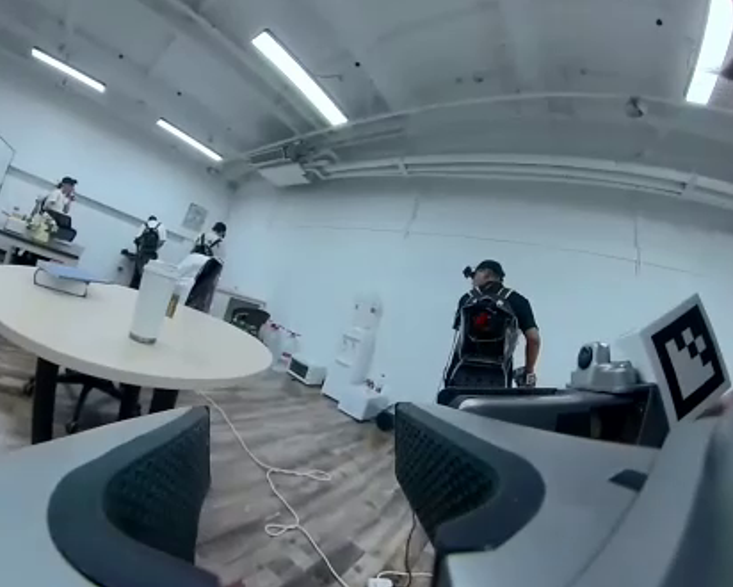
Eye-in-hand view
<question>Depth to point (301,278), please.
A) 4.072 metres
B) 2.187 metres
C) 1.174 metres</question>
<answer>A</answer>
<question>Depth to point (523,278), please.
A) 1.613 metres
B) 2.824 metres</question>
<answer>B</answer>
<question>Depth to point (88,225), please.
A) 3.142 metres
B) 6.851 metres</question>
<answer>A</answer>
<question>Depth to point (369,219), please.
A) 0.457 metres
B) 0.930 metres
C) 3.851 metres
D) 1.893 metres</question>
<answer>C</answer>
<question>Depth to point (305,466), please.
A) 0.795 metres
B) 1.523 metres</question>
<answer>B</answer>
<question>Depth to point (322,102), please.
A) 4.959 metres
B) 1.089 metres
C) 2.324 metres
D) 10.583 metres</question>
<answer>C</answer>
